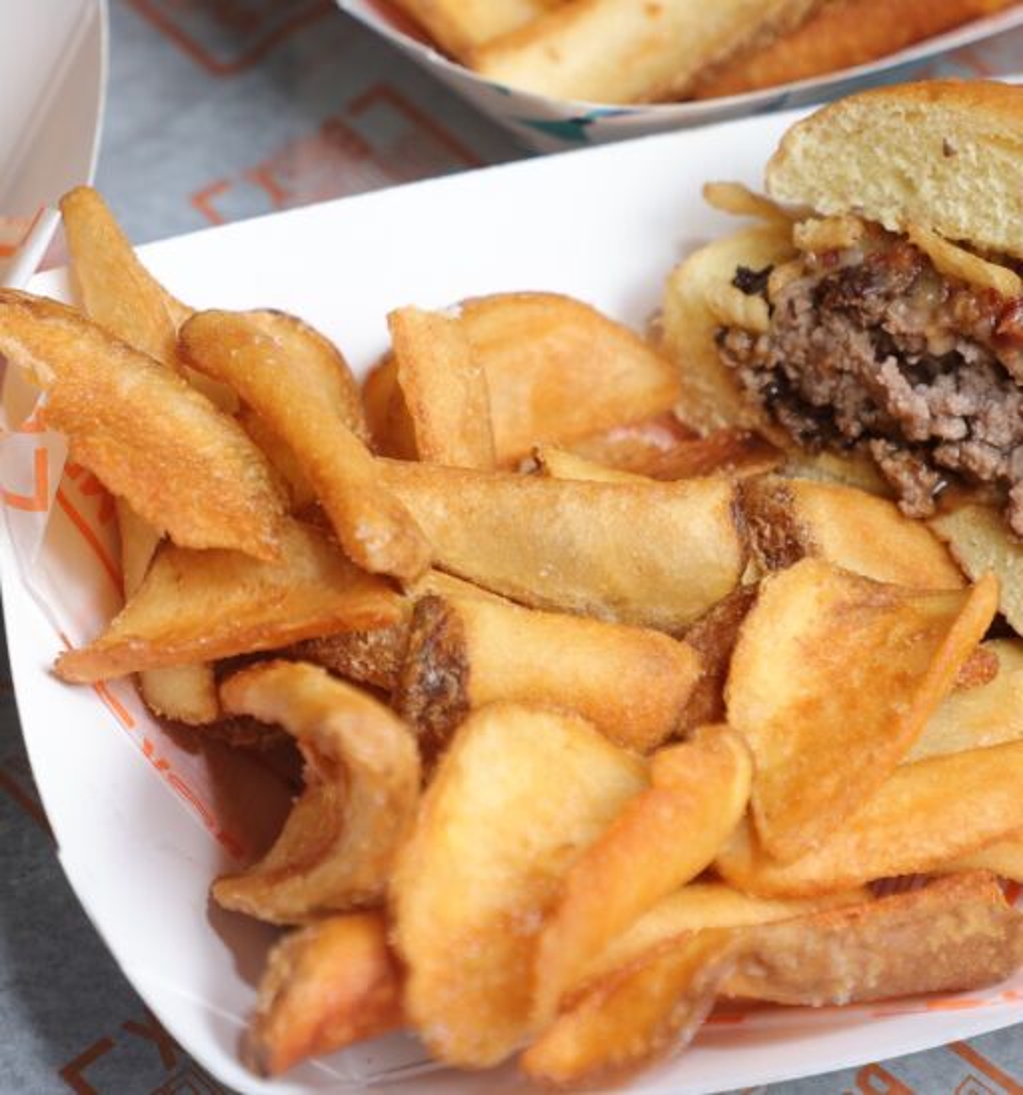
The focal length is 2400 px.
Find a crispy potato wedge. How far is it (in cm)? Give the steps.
Pixel: (496, 868)
Opposite edges: (432, 1052), (552, 712)
Apparent size = sqrt((552 - 432)^2 + (1052 - 712)^2) = 361 px
Real size: about 5.5 cm
Depth = focal length * real size / apparent size = 2400 * 5.5 / 361 = 36.6 cm
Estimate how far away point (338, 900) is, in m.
0.37
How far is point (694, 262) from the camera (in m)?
0.48
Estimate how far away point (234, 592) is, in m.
0.39
